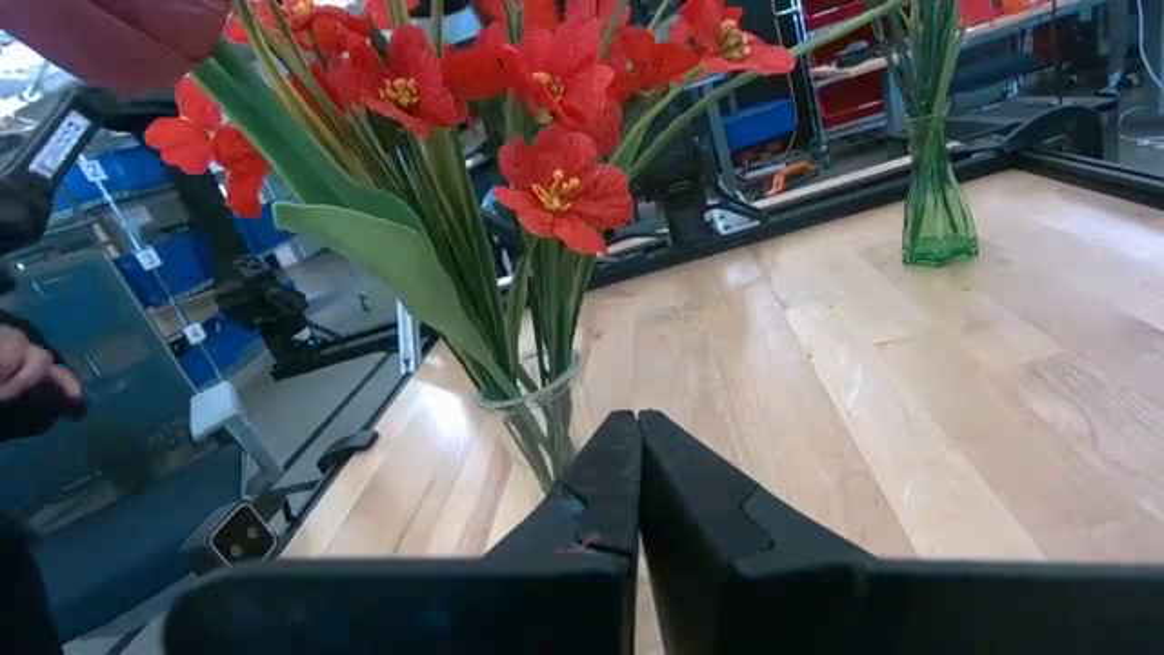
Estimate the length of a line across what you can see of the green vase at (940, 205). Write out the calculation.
True size ≈ 12.6 cm
Opposite edges: (940, 115), (940, 266)
Apparent size = 266 - 115 = 151 px
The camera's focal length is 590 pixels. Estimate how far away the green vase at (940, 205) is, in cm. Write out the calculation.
Distance = focal length · true size / apparent size = 590 · 12.6 / 151 = 49.2 cm
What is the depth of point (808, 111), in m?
3.51
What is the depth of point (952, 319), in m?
0.43
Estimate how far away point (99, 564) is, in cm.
120.6
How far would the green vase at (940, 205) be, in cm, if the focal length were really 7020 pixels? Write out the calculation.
Distance = focal length · true size / apparent size = 7020 · 12.6 / 151 = 585.8 cm
